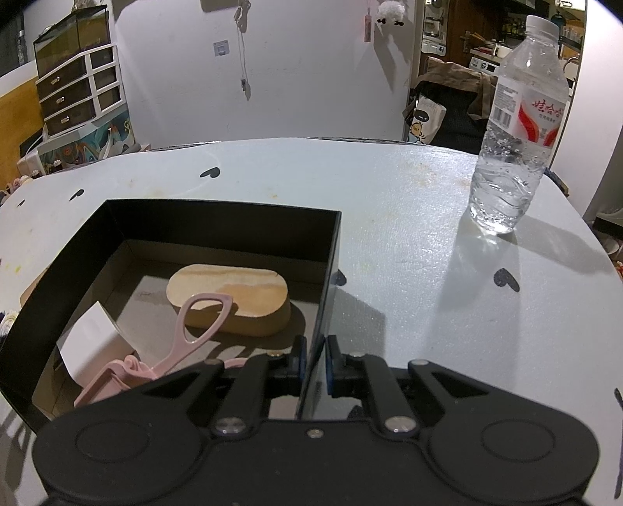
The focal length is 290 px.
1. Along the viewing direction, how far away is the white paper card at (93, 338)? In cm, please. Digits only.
14.4
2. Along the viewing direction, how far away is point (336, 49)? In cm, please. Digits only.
73.0
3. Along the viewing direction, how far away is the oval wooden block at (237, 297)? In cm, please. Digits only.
17.2
